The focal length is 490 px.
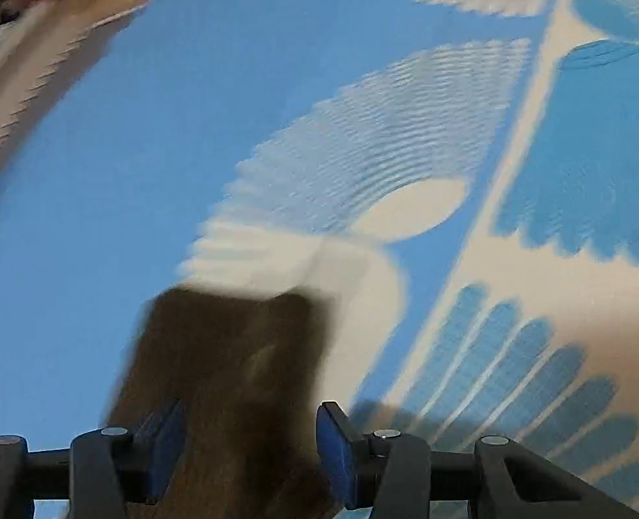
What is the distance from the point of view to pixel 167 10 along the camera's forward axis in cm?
58.0

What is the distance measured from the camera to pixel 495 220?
0.643 feet

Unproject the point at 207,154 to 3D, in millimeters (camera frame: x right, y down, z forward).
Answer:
(-77, -75, 334)

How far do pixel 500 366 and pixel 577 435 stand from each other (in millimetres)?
39

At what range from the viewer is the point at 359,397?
0.609 feet

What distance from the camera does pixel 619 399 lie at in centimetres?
13.7

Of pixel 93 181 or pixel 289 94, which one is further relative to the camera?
pixel 93 181

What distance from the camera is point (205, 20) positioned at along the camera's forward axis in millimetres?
480

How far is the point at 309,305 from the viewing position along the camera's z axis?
219mm

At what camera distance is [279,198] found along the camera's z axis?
0.271 m

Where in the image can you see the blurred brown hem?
[235,394]

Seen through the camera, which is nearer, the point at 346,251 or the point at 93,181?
the point at 346,251

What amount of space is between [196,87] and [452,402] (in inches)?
13.74

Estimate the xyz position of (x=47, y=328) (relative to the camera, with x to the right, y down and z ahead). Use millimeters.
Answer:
(-211, 52, 337)

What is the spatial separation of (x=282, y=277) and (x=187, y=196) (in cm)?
12.0

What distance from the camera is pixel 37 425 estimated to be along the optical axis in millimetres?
284

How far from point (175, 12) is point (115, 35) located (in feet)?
0.646

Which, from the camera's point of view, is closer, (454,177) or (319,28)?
(454,177)
